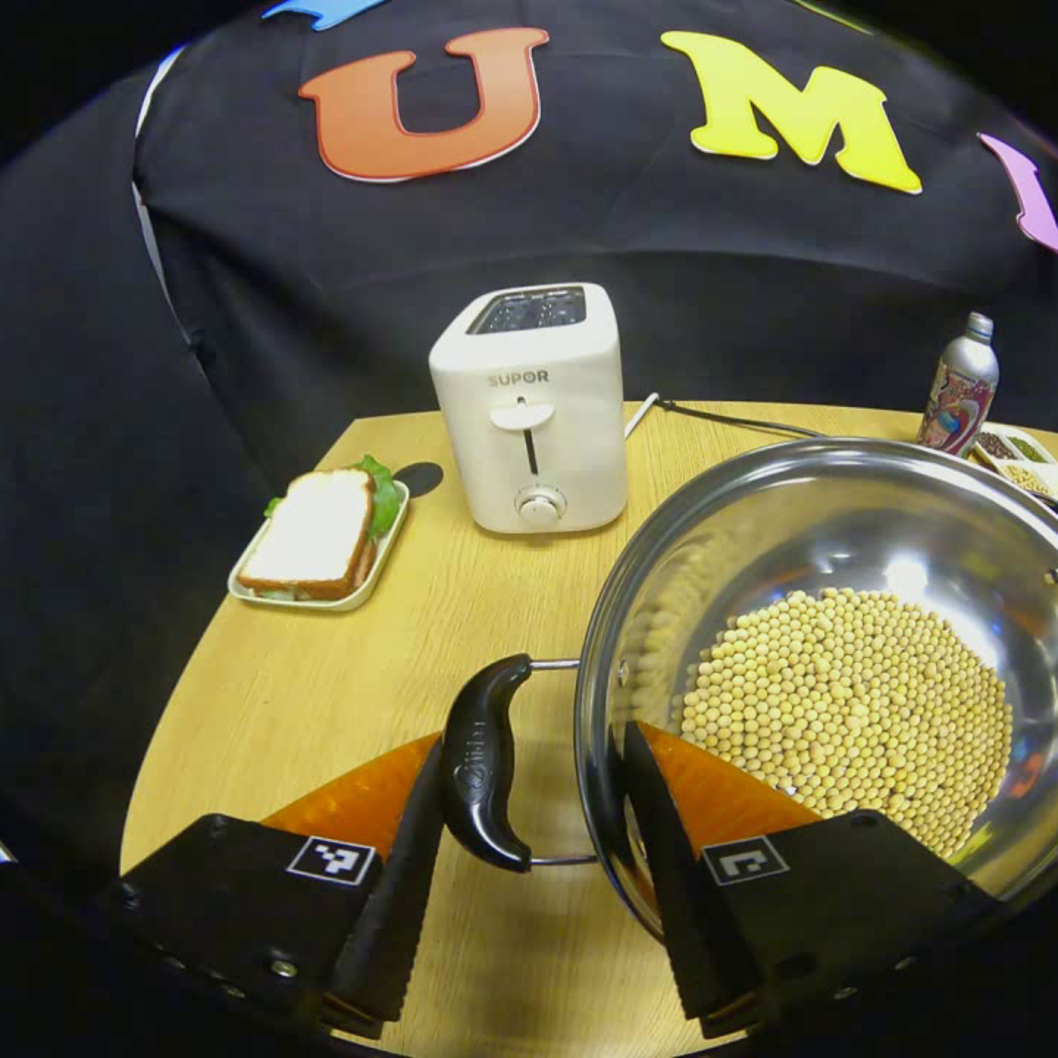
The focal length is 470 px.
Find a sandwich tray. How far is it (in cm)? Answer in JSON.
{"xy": [351, 600], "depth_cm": 30.1}
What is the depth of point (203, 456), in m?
0.53
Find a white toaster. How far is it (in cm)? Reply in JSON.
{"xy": [528, 350], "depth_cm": 25.4}
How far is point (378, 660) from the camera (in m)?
0.28
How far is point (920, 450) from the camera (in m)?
0.18
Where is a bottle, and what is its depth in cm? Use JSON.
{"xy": [945, 438], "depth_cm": 32.3}
